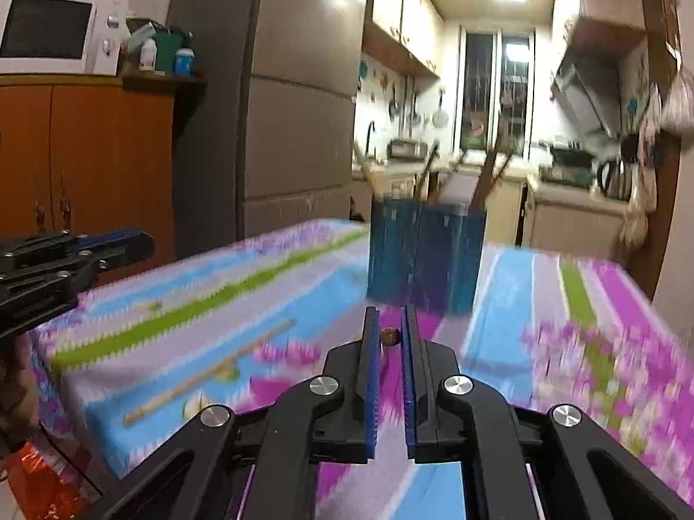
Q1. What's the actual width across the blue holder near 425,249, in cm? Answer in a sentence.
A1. The blue holder near 425,249 is roughly 14.2 centimetres across.

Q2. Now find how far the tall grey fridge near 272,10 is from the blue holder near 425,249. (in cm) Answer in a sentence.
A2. distance from the blue holder near 425,249 to the tall grey fridge near 272,10 is roughly 84.7 centimetres

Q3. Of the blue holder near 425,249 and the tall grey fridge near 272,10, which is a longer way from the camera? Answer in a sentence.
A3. Ranking the blue holder near 425,249 and the tall grey fridge near 272,10 by depth, the farther comes out as the tall grey fridge.

